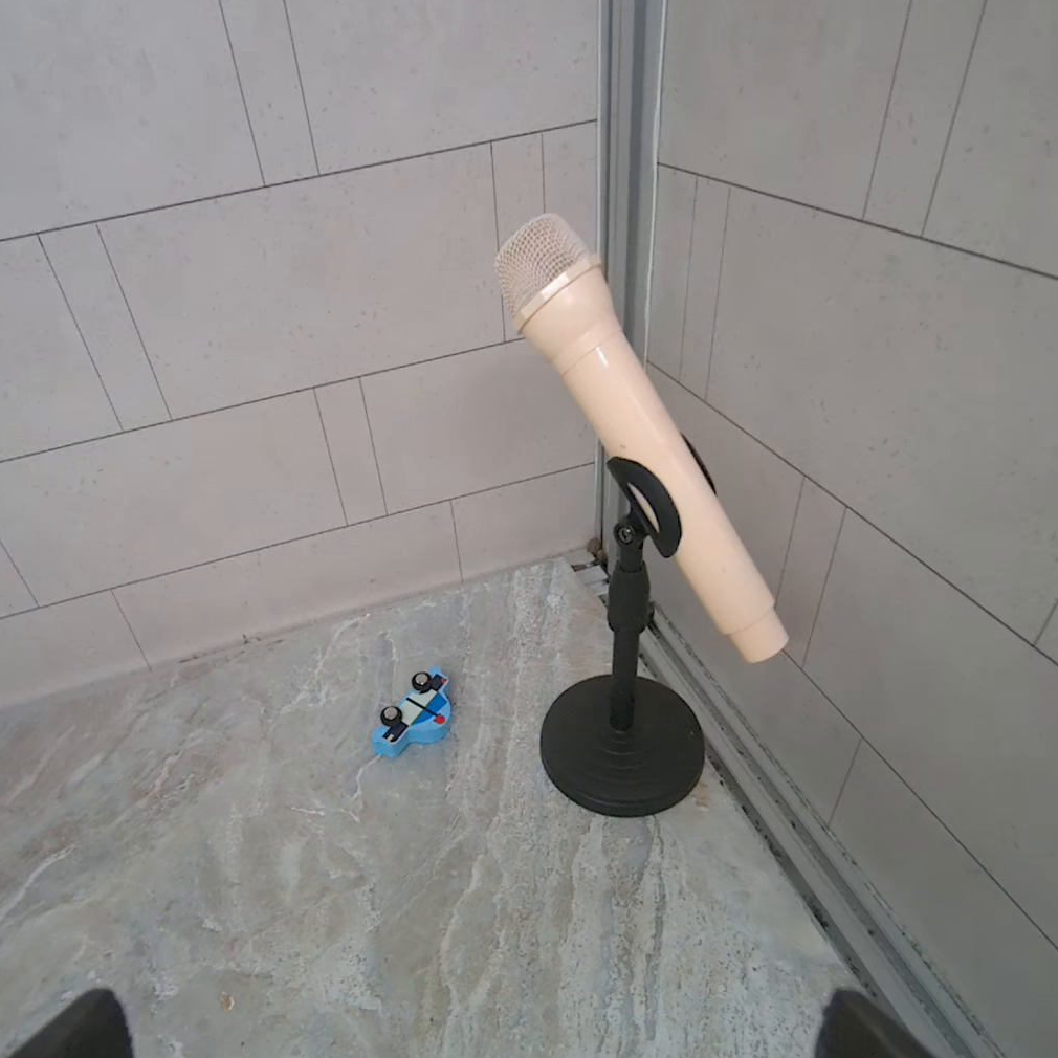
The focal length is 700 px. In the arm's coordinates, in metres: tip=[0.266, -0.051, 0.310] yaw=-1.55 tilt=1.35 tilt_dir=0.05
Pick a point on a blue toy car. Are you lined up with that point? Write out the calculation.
Blue toy car: pixel (419, 719)
Going straight down, the gripper lands: below the picture
Error right in the picture ≈ -0.072 m
Error up in the picture ≈ 0.324 m
Picture right, in the arm's axes = (cos(yaw), sin(yaw)) = (cos(-1.55), sin(-1.55)) = (0.021, -1.000)
Picture up, in the arm's axes = (-sin(yaw), cos(yaw)) = (1.000, 0.021)
Move = error right · picture right + error up · picture up = -0.072 · (0.021, -1.000) + 0.324 · (1.000, 0.021) = (0.322, 0.079) m
New position = tip + move = (0.266, -0.051) + (0.322, 0.079) = (0.588, 0.028) m
Length of the move = √(0.322² + 0.079²) = 0.332 m
Lined up (within 0.02 m)? 0.332 ≥ 0.02, so no
